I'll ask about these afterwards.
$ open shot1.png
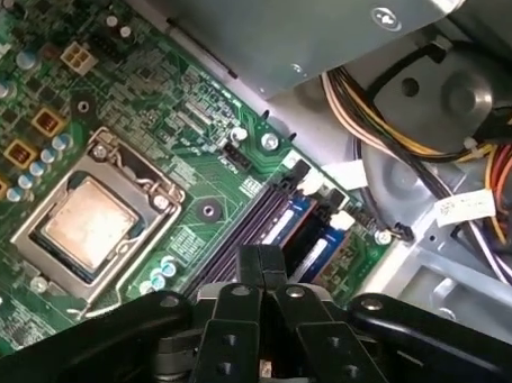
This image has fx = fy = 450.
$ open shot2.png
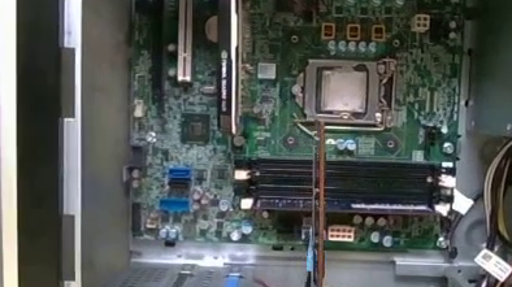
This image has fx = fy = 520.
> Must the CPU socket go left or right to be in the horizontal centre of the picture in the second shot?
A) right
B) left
B)
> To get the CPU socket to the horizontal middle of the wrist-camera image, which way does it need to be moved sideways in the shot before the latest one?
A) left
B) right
B)
